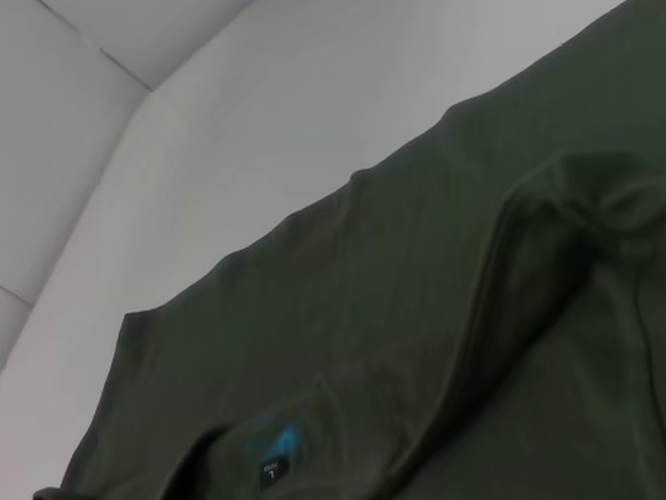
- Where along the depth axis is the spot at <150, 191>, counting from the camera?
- 96.6 centimetres
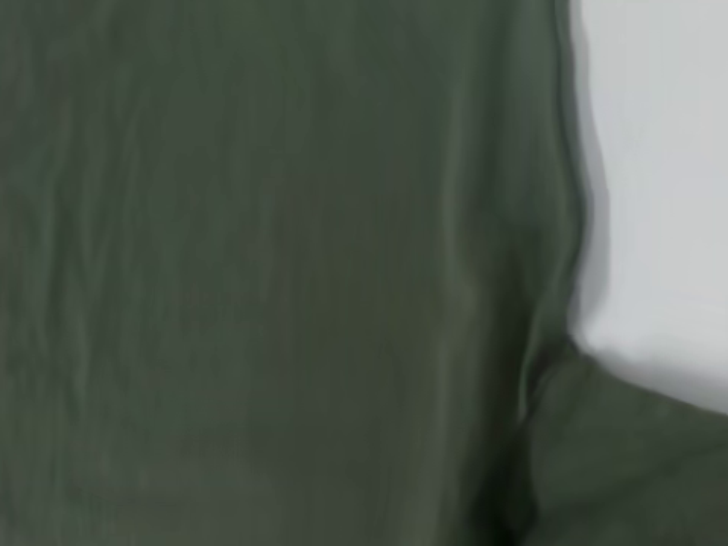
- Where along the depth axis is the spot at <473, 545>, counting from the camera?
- 26.4 centimetres
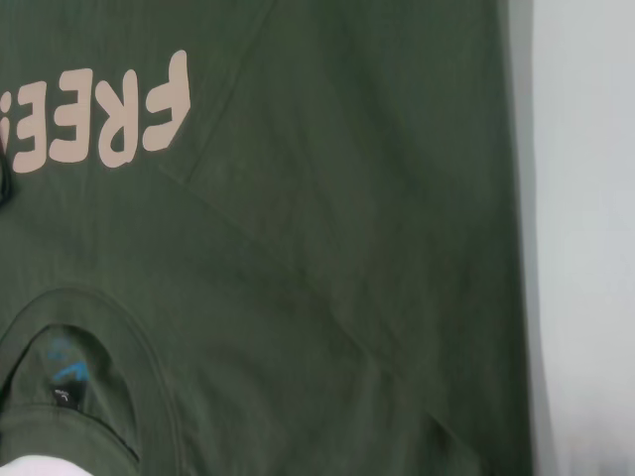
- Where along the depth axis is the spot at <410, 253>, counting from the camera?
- 21.6 centimetres
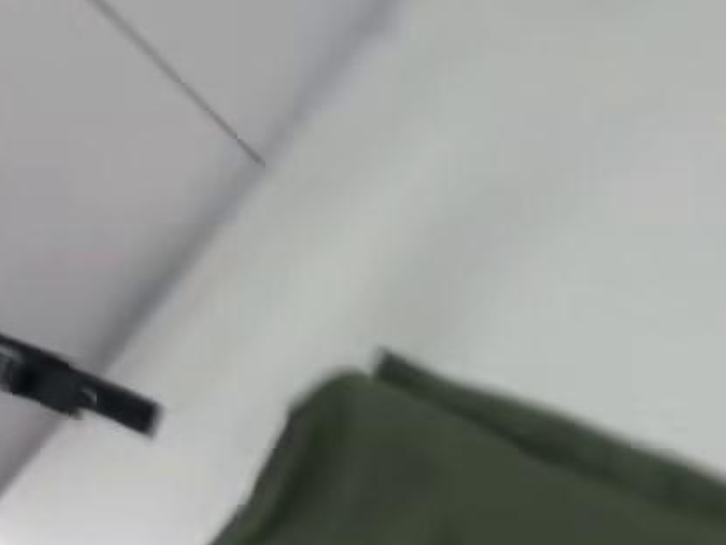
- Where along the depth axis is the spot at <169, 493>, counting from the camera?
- 67.8 centimetres
